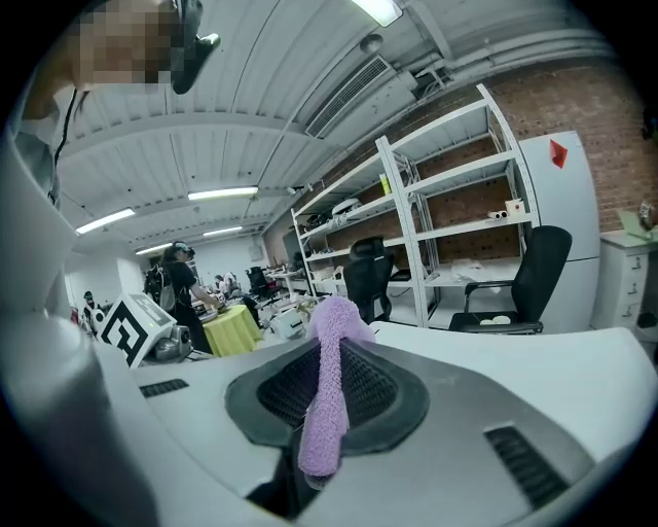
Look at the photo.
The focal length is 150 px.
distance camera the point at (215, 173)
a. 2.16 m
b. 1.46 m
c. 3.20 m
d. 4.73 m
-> a
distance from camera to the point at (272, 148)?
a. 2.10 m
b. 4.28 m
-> a
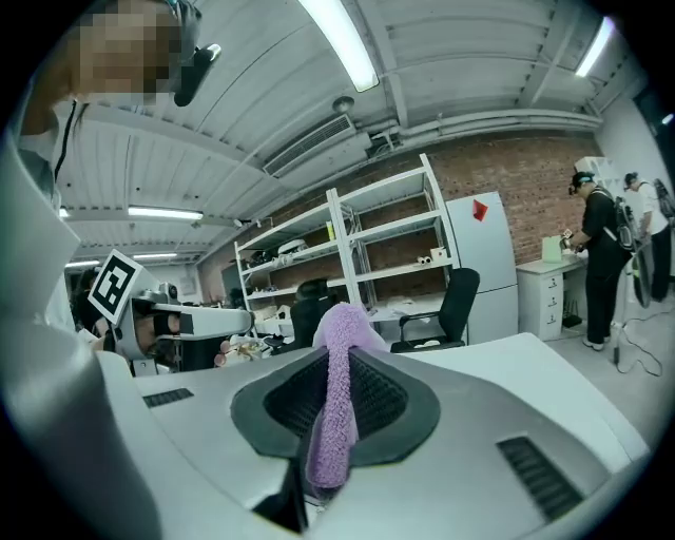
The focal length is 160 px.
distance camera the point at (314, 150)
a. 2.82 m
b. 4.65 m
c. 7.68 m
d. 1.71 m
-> d
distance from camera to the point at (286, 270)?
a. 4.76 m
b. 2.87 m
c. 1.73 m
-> b
